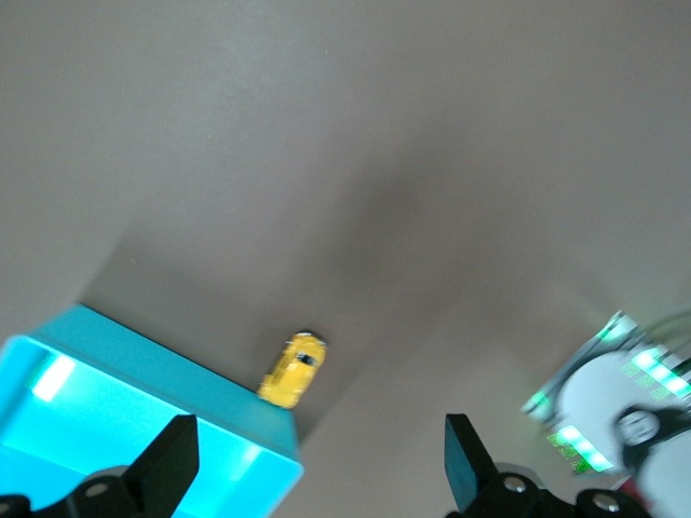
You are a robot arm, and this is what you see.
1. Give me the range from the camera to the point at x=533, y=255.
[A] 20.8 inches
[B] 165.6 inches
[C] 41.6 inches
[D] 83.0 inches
A
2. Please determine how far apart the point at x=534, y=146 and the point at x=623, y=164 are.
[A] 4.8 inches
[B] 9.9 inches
A
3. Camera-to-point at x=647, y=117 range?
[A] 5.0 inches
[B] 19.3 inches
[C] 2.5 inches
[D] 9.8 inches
B
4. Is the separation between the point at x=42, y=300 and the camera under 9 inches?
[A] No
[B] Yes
A
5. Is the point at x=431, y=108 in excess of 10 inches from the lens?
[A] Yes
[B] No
A
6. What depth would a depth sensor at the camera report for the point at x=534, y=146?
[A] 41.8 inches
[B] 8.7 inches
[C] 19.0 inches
C
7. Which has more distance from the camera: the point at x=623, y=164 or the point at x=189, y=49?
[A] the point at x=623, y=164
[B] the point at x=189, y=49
A
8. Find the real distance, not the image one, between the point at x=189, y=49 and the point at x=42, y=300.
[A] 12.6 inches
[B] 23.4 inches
A
